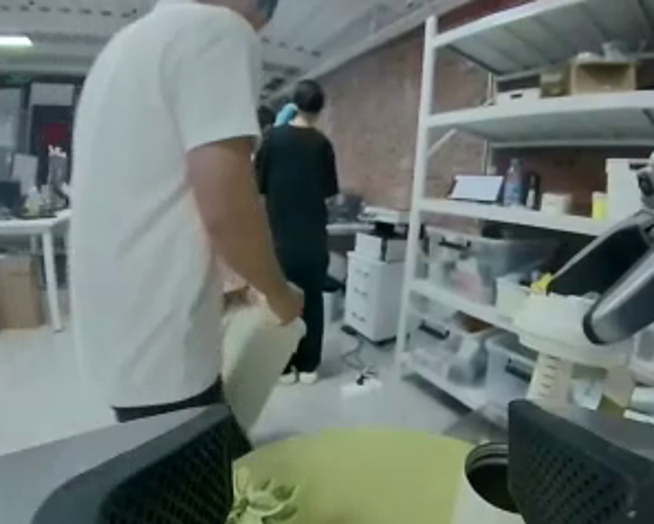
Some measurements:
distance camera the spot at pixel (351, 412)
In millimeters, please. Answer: About 1570 millimeters
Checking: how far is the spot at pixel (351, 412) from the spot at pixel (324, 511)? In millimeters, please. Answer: About 1286 millimeters
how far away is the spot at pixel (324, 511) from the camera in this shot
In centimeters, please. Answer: About 37 centimeters
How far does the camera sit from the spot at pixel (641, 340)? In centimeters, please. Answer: About 73 centimeters
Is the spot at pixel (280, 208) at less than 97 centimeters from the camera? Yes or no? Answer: No
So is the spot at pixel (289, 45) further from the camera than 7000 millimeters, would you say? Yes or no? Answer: No
